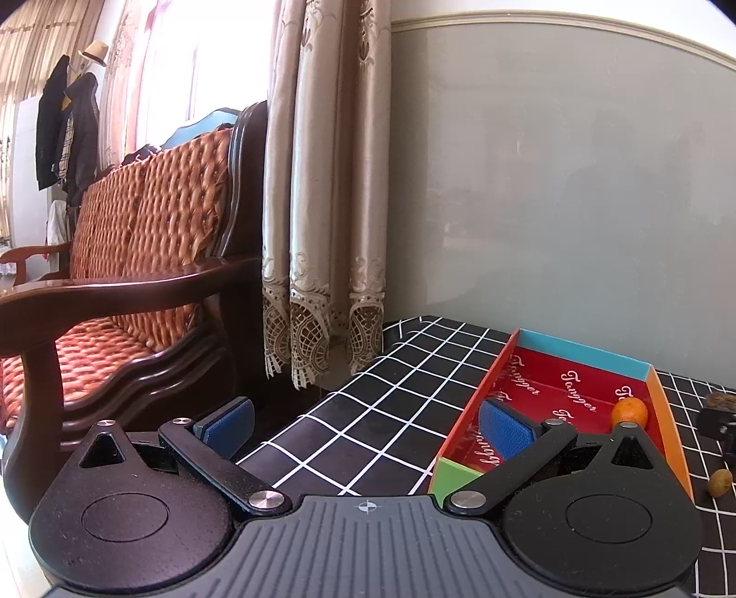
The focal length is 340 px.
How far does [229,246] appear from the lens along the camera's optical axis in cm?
60.5

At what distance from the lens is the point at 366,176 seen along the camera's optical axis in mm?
512

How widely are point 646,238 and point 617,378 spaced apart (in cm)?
25.3

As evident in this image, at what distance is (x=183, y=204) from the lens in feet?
2.131

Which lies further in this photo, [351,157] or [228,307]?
[228,307]

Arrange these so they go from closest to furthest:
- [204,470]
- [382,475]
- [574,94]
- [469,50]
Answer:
[204,470] → [382,475] → [574,94] → [469,50]

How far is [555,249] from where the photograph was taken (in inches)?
18.49

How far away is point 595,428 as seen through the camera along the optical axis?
26.8cm

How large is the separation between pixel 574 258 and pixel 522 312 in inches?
4.92

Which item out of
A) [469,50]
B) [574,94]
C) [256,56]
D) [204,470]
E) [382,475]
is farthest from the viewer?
[256,56]

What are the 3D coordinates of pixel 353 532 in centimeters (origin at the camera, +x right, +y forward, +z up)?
(-0.3, 5.2, -3.8)

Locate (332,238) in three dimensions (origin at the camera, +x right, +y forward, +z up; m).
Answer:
(-0.056, 0.543, 0.127)

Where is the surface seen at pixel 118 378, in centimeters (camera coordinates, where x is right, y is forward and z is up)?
(-42.6, 46.8, -10.5)

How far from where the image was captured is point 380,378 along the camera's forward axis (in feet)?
1.170

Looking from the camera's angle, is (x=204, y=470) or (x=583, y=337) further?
(x=583, y=337)

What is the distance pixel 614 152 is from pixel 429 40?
0.374m

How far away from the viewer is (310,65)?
1.370 feet

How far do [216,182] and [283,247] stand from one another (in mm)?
234

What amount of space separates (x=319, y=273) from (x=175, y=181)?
48.5cm

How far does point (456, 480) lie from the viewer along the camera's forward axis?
0.163 metres

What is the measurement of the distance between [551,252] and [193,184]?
27.84 inches

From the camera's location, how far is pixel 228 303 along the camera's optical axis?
59.6cm

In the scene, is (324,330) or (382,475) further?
(324,330)
